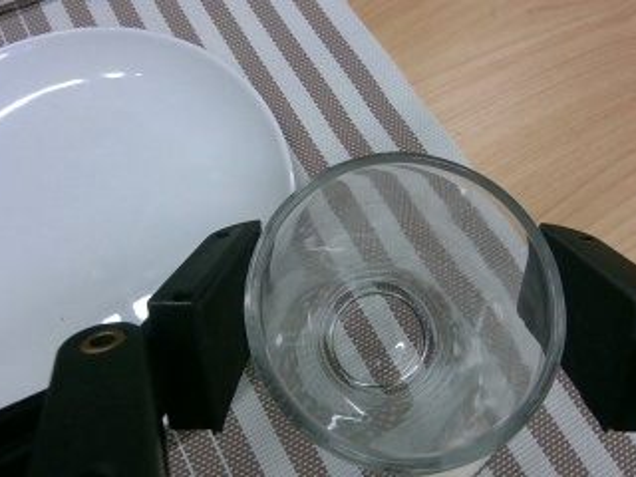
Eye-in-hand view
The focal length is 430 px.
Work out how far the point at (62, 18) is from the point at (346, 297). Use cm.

23.4cm

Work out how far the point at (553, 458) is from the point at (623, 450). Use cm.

2.9cm

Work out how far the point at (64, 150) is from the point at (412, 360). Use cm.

19.7cm

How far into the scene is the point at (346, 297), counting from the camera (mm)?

179mm

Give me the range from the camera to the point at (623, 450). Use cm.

16.5cm

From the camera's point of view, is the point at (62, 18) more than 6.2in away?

yes

